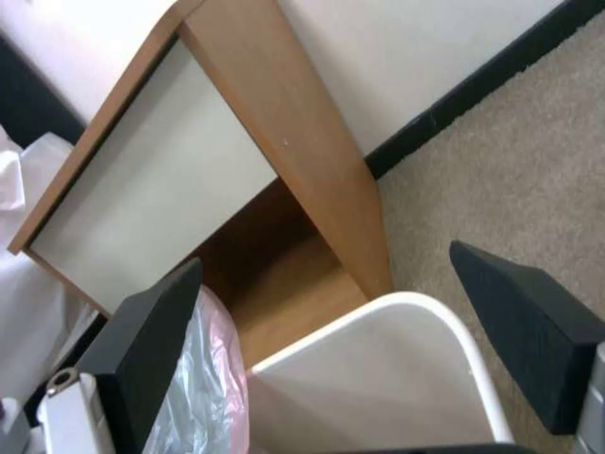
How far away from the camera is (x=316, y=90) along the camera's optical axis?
569 millimetres

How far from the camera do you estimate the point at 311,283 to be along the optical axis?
0.58m

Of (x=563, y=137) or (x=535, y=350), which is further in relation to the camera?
(x=563, y=137)

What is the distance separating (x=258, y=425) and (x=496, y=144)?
1.778 feet

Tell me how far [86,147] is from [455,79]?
628 mm

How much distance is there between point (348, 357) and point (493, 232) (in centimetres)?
39.0

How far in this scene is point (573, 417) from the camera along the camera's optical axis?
7.3cm

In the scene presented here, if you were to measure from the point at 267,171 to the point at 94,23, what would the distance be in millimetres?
505

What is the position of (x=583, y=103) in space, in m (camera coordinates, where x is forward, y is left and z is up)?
(0.476, -0.440, 0.147)

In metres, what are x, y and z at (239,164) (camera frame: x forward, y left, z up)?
(0.351, 0.073, 0.055)

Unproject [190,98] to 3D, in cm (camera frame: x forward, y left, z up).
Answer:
(31.4, 11.6, 10.0)

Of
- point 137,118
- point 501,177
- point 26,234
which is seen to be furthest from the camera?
point 501,177

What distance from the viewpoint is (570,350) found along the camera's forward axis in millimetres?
68

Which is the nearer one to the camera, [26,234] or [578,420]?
[578,420]

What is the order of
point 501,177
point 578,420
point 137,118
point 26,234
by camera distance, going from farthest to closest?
1. point 501,177
2. point 26,234
3. point 137,118
4. point 578,420

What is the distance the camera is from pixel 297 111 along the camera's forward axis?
446mm

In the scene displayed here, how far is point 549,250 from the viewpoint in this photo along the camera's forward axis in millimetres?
404

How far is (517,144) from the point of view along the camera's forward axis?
0.52 metres

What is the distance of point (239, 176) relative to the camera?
1.175 feet

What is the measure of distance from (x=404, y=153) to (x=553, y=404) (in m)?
0.65

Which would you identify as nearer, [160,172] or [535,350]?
[535,350]

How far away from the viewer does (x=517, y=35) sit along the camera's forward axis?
564 mm

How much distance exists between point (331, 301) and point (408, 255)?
158 millimetres
